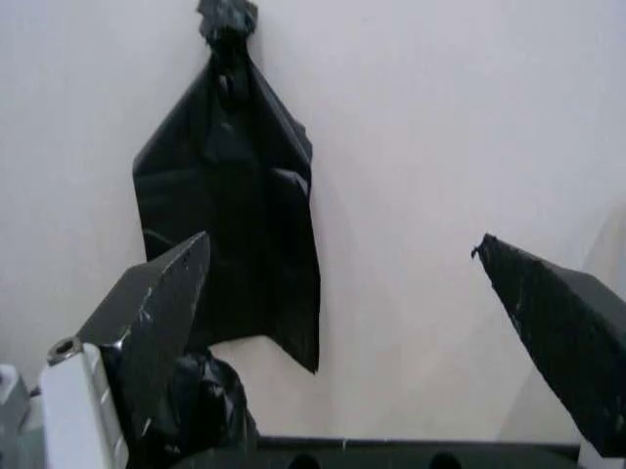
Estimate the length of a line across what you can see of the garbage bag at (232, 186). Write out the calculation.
True size: about 25.3 cm
Opposite edges: (136, 193), (310, 182)
Size in pixels = sqrt((310 - 136)^2 + (193 - 182)^2) = 174 px
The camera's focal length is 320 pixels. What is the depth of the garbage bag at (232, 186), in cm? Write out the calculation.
Depth = focal length * true size / size in pixels = 320 * 25.3 / 174 = 46.5 cm
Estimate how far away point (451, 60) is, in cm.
45.7
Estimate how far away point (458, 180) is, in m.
0.493
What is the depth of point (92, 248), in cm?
55.6
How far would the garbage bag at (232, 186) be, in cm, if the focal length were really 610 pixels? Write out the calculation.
Depth = focal length * true size / size in pixels = 610 * 25.3 / 174 = 88.7 cm
